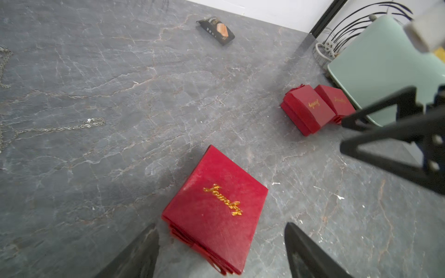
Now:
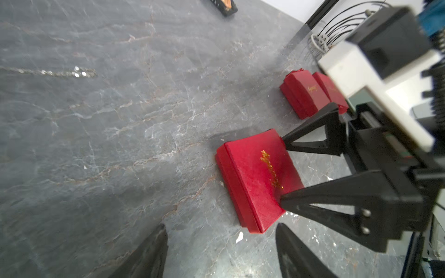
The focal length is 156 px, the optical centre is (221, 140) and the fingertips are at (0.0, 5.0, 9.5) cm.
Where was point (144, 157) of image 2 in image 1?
[144, 194]
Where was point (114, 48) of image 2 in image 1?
[120, 96]
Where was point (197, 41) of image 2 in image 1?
[195, 75]
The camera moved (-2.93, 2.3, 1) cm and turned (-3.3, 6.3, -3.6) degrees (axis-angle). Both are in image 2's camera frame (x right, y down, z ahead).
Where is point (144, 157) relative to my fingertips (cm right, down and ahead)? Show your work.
In image 1: (144, 194)
Lens distortion: small, but non-square pixels can throw off triangulation
Depth by eye ≈ 14.8 cm
Right of the camera = (x - centre x) · depth / focal length = (144 - 221) · 14.8 / 156 = -7.3 cm
Down from the camera = (y - centre y) · depth / focal length = (157 - 140) · 14.8 / 156 = 1.6 cm
From the fingertips = (right, down, depth) - fingertips = (-7.3, 1.6, 14.8) - (0.0, 5.0, 9.5) = (-7.3, -3.4, 5.3) cm
Would the fingertips close on that exact spot? no
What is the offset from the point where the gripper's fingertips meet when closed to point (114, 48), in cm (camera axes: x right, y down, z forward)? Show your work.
In image 1: (120, 96)
Lens distortion: small, but non-square pixels can throw off triangulation
Depth by eye ≈ 17.7 cm
Right of the camera ≈ -12.2 cm
Down from the camera ≈ -9.8 cm
From the fingertips = (right, down, depth) - fingertips = (-12.2, -9.8, 17.7) - (0.0, 5.0, 9.5) = (-12.2, -14.8, 8.2) cm
Would the fingertips close on that exact spot? no
